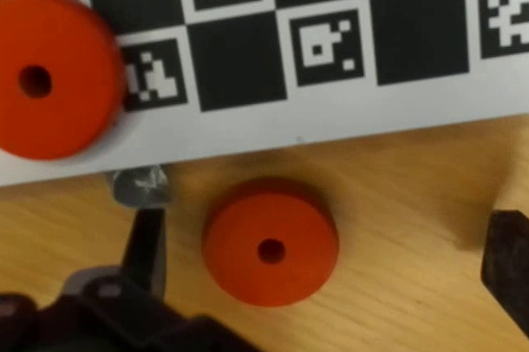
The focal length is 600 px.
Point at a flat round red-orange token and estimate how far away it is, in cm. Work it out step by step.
Location: (253, 249)
Endpoints: (201, 242), (338, 242)
Span in the image = 338 - 201 = 137 px
Actual span ≈ 3.6 cm
Depth = focal length * actual span / span in the image = 600 * 3.6 / 137 = 15.8 cm
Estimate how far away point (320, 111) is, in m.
0.14
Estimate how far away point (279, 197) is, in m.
0.15
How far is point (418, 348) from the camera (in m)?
0.18
